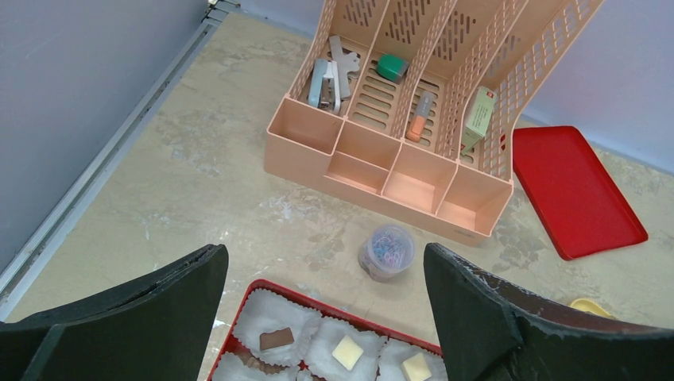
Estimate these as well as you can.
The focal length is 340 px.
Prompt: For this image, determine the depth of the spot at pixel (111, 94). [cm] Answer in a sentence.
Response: The spot at pixel (111, 94) has a depth from the camera of 46.4 cm.

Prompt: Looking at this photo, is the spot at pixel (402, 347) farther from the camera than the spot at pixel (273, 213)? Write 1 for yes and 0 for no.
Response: 0

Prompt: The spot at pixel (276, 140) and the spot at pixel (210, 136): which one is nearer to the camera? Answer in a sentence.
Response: Between the spot at pixel (276, 140) and the spot at pixel (210, 136), the lens is nearest to the spot at pixel (276, 140).

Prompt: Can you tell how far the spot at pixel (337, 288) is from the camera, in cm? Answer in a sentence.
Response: The camera is separated from the spot at pixel (337, 288) by 42.4 cm.

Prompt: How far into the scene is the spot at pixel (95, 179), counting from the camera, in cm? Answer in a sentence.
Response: The camera sees the spot at pixel (95, 179) at a depth of 43.2 cm.

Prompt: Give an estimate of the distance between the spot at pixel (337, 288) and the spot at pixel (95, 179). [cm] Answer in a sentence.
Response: The distance separating the spot at pixel (337, 288) and the spot at pixel (95, 179) is roughly 33.8 cm.

